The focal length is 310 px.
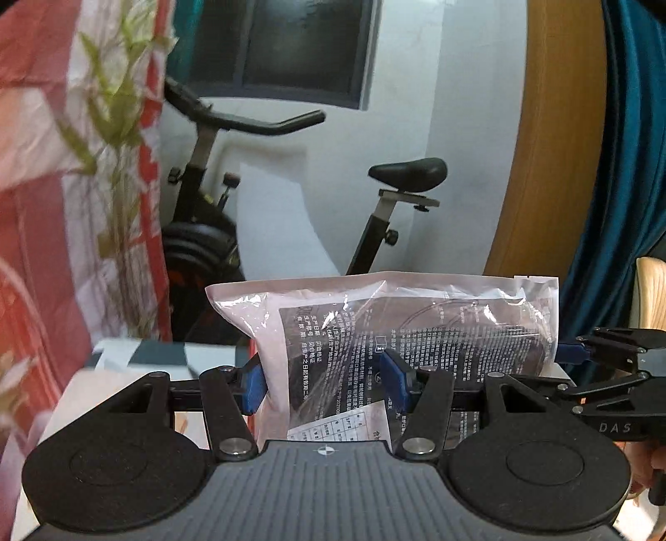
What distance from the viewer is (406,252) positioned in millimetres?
1327

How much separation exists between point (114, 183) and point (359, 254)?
737 millimetres

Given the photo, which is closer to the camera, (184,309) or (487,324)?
(487,324)

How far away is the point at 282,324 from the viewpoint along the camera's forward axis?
0.127 m

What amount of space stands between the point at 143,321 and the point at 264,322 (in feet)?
2.251

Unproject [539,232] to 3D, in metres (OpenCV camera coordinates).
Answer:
(0.563, -0.125, 0.678)

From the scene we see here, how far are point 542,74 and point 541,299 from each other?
69.9 centimetres

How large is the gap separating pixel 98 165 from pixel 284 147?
2.508 feet

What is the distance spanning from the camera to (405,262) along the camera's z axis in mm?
1336

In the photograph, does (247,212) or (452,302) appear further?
(247,212)

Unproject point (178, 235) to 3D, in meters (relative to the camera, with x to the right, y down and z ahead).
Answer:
(-0.450, -0.131, 0.860)

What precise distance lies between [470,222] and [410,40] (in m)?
0.777

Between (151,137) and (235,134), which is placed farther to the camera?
(235,134)

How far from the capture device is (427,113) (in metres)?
1.075

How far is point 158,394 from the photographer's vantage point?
0.253 ft

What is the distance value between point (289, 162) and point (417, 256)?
0.624 meters

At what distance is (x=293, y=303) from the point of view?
132mm

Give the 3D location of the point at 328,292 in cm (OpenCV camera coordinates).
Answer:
(0.0, 0.6, 13.9)

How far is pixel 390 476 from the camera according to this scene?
49mm

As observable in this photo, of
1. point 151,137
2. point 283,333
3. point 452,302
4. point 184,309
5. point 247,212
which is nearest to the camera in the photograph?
point 283,333

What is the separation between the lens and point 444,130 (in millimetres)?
997

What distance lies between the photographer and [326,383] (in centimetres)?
13.4

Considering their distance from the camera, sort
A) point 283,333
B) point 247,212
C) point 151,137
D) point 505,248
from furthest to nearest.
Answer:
point 247,212 > point 505,248 > point 151,137 > point 283,333
